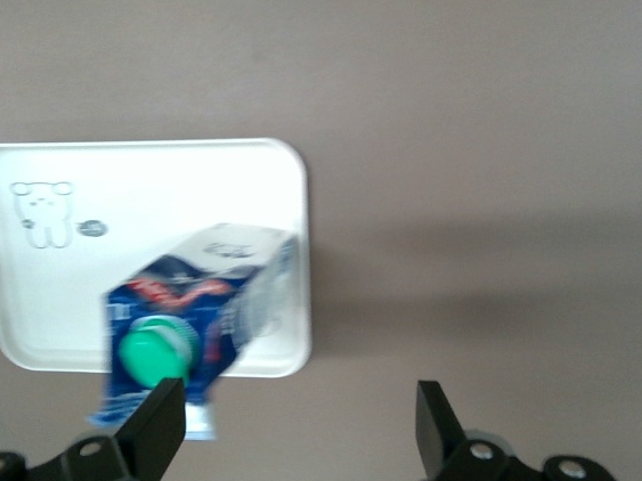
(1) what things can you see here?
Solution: a carton, a white tray, gripper fingers
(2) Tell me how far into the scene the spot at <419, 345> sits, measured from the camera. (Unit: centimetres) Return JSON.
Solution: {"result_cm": 41.0}
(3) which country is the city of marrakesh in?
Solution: marrakesh is in morocco.
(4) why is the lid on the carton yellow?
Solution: the lid isn't yellow, it's green.
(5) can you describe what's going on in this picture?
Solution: a blue and white carton with a screw cap rests on a white tray with a bear drawing, on a plain greyish surface, with two black gripper fingers at the bottom edge.
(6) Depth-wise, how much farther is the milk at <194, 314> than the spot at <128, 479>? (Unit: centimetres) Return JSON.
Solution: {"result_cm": 13.2}
